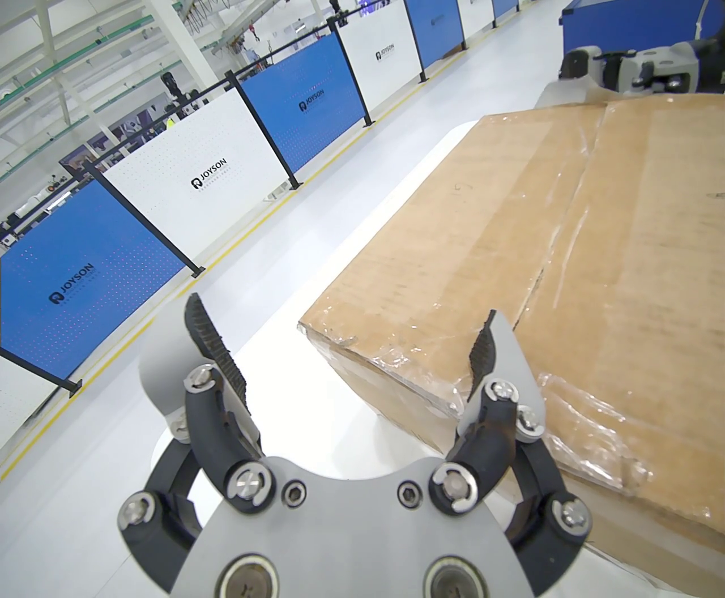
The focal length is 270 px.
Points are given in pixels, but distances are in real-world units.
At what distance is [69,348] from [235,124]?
2.397 m

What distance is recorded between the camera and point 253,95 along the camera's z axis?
8.195 feet

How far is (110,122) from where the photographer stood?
6.525m

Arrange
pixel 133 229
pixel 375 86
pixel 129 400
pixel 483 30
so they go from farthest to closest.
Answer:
1. pixel 483 30
2. pixel 375 86
3. pixel 133 229
4. pixel 129 400

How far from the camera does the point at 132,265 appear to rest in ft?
7.305

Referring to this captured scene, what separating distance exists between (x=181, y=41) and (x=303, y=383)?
3.344 meters

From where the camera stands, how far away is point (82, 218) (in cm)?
191.3

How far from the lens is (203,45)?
6.938 m

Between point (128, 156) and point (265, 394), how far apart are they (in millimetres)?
2628

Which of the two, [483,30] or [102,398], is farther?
[483,30]

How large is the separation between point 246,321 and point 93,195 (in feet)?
5.220

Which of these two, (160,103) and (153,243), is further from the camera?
(160,103)

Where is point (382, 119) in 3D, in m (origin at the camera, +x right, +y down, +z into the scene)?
(0.386, -2.428, 3.443)

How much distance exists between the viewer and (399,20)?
10.782 feet

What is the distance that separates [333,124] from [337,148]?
0.280 metres

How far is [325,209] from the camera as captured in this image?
237.4cm

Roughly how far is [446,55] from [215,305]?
543.4cm

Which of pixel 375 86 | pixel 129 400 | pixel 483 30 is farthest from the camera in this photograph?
pixel 483 30

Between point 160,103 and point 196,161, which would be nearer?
point 196,161

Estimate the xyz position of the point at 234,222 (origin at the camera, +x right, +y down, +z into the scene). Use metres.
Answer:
(-1.184, -0.845, 2.694)

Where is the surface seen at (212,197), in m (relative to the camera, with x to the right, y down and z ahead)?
(-1.317, -1.022, 2.494)

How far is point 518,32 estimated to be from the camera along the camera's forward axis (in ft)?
12.947

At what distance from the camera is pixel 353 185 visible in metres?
2.492
